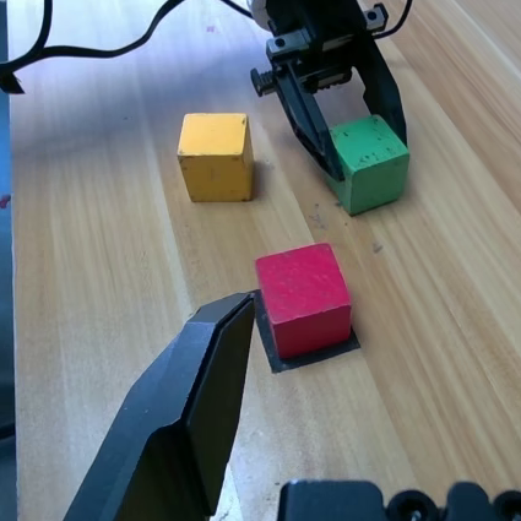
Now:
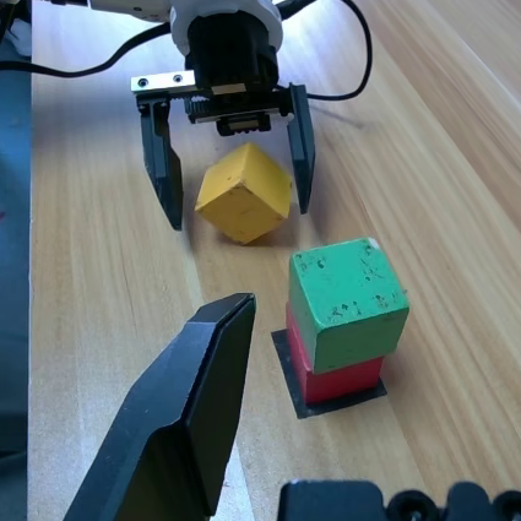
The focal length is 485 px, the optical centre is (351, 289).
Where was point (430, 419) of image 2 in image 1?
[403, 370]
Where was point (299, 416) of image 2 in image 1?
[274, 370]
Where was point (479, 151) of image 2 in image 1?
[460, 105]
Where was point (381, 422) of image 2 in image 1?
[354, 374]
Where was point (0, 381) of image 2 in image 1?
[3, 354]
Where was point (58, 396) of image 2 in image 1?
[42, 359]
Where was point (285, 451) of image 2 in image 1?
[259, 404]
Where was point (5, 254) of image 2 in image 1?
hidden
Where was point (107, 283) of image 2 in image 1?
[87, 251]
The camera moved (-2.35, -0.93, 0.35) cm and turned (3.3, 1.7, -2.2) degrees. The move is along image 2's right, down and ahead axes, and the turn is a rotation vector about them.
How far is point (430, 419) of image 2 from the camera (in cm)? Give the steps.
Match in image 1: (403, 370)
Lens distortion: small
Without the rotation = (403, 370) rotated by (-3.3, -1.7, 2.2) degrees = (385, 400)
Disparity in x = 385 - 430 = -45 px
Pixels from centre = 385 - 351 = 34 px
Depth = (focal length × move right - pixels from centre × move ahead) / disparity = (485 × (-2.35) - 34 × 0.35) / (-45) = (-1139.75 - 11.9) / (-45) = -1151.65 / (-45) = 25.6 cm
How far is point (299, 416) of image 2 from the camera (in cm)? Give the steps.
Match in image 1: (274, 370)
Lens distortion: small
Without the rotation = (274, 370) rotated by (-3.3, -1.7, 2.2) degrees = (255, 396)
Disparity in x = 255 - 299 = -44 px
Pixels from centre = 255 - 351 = -96 px
Depth = (focal length × move right - pixels from centre × move ahead) / disparity = (485 × (-2.35) - (-96) × 0.35) / (-44) = (-1139.75 - (-33.6)) / (-44) = -1106.15 / (-44) = 25.1 cm
